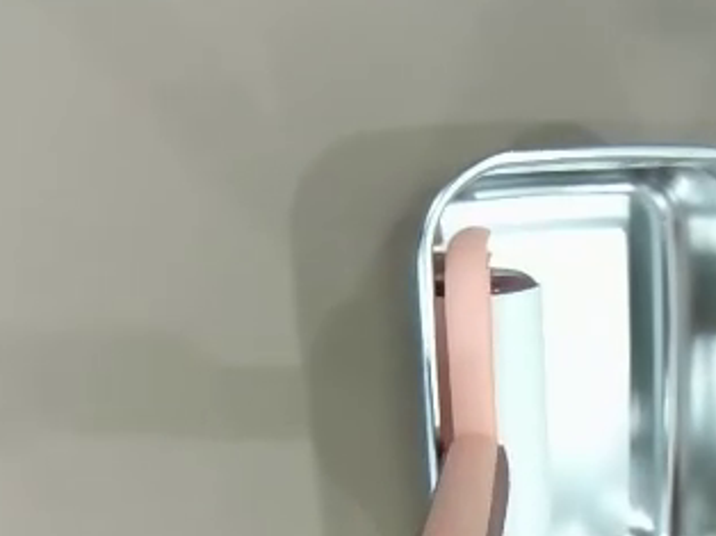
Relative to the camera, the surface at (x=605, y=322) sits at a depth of 309 millimetres.
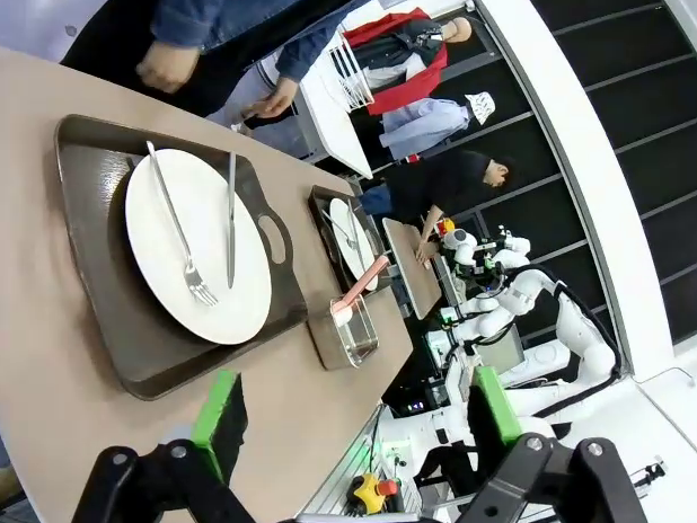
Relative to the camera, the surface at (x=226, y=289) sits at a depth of 502 millimetres.
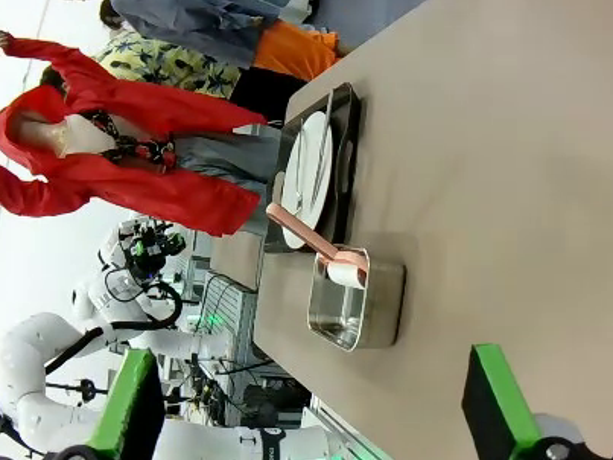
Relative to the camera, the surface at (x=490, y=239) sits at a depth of 525 millimetres.
